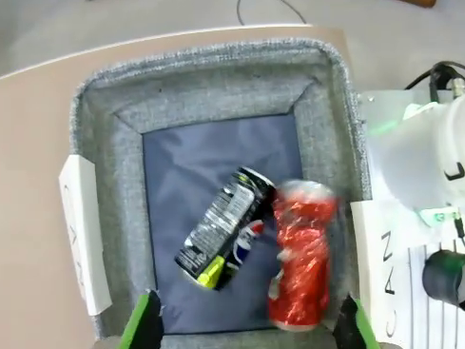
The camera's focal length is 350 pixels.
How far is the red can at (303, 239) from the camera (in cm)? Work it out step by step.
Physical size ≈ 12.9 cm
Edge pixels: (300, 330), (306, 180)
Size in the image = sqrt((306 - 300)^2 + (330 - 180)^2) = 150 px
Distance = focal length * physical size / size in the image = 350 * 12.9 / 150 = 30.1 cm
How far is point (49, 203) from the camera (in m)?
0.36
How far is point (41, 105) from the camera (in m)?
0.37
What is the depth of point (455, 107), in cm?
28.1
